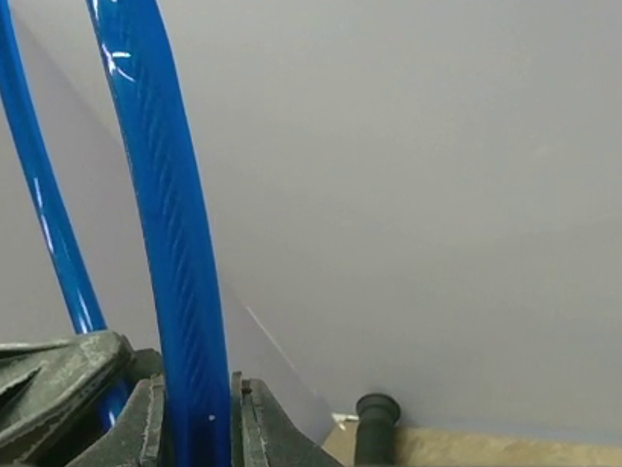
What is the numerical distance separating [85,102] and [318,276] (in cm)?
36.6

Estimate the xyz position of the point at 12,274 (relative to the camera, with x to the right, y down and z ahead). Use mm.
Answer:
(-342, 47, 715)

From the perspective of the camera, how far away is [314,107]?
61.2 centimetres

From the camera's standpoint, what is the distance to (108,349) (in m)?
0.21

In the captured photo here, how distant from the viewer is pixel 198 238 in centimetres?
11.7

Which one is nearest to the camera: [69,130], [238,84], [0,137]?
[238,84]

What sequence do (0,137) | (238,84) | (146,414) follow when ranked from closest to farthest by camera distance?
(146,414)
(238,84)
(0,137)

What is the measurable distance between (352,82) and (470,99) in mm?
103

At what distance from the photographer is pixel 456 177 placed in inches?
22.41

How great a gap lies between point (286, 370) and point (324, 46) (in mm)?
513

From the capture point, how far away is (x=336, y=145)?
0.62m

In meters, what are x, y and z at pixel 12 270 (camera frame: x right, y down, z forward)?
(-0.342, 0.042, 0.716)

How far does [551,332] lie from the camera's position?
620mm

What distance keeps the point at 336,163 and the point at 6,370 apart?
0.45 meters

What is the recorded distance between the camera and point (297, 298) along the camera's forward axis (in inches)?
32.40

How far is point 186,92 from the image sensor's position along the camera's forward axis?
2.289 ft

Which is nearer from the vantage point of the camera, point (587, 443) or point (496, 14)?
point (496, 14)

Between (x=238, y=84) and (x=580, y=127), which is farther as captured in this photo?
(x=238, y=84)

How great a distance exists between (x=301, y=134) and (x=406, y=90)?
0.432ft

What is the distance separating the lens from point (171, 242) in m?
0.12

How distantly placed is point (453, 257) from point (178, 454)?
0.53 meters

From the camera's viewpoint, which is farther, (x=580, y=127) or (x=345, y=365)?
(x=345, y=365)

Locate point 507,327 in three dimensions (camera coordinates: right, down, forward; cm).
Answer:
(18.0, 8.8, 64.8)
